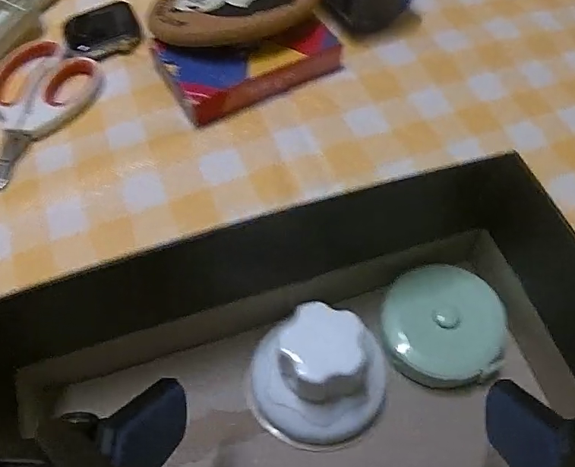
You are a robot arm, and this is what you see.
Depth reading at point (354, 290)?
21.6 centimetres
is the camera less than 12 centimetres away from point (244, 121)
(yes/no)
No
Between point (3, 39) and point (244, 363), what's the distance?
23.7 centimetres
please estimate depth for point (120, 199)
25.8 centimetres
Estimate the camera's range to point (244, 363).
20.7 centimetres
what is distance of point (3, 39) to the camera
29.0 centimetres
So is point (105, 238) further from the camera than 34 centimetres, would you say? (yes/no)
No
